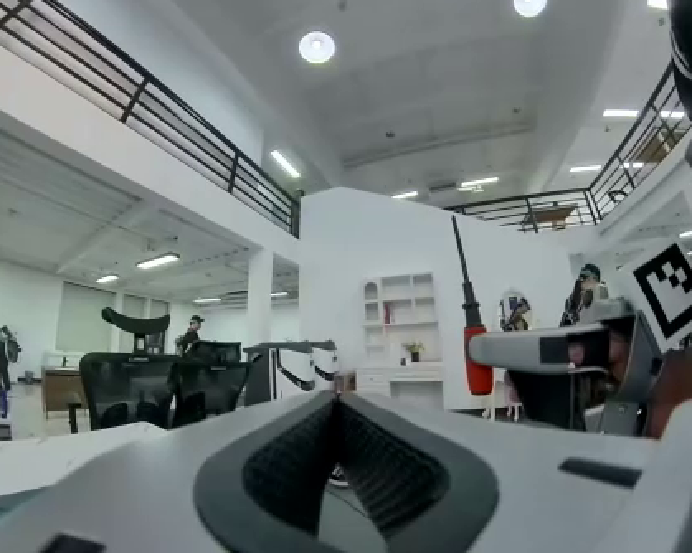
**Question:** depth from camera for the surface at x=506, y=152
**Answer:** 562.2cm.

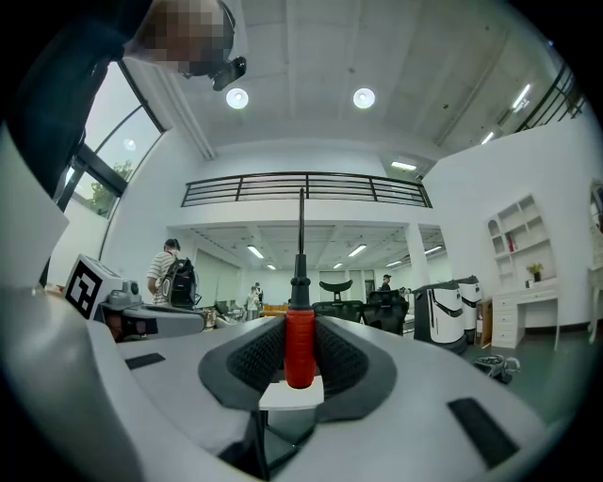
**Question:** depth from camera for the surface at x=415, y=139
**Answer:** 335.3cm.

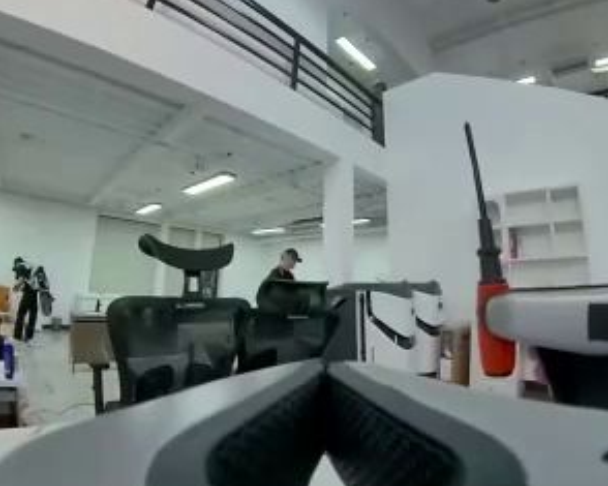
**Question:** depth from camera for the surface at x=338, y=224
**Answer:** 307.8cm.

